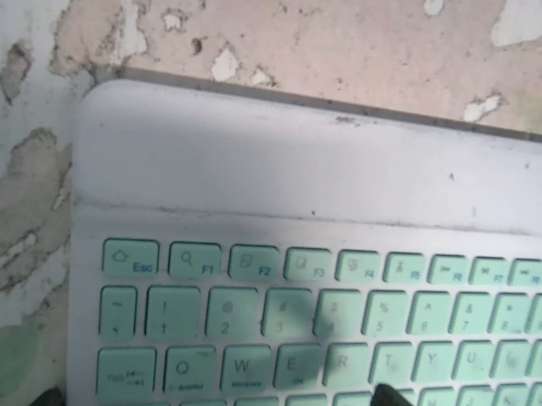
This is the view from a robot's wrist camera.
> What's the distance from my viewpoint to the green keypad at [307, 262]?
10.0cm.
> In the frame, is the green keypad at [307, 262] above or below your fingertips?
Above.
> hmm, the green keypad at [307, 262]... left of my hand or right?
Right.
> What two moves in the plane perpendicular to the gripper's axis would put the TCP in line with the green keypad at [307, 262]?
Right: 2.5cm / up: 2.5cm.
